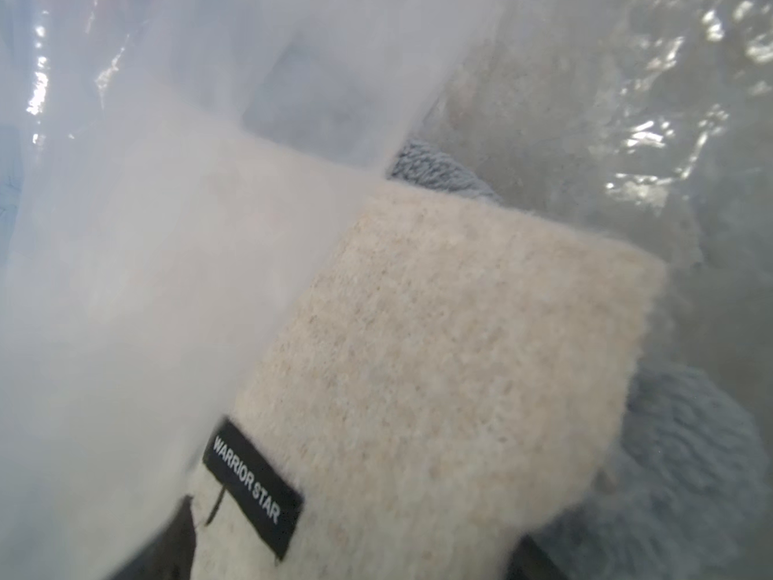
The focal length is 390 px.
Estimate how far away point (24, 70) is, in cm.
43.6
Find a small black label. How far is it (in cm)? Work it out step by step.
Location: (271, 502)
Endpoints: (237, 501), (275, 471)
Size in the image = √((275 − 237)² + (501 − 471)²) = 48 px
Real size ≈ 1.5 cm
Distance = focal length × real size / size in the image = 390 × 1.5 / 48 = 12.2 cm
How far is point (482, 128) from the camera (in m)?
0.17
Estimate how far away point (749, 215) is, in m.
0.11
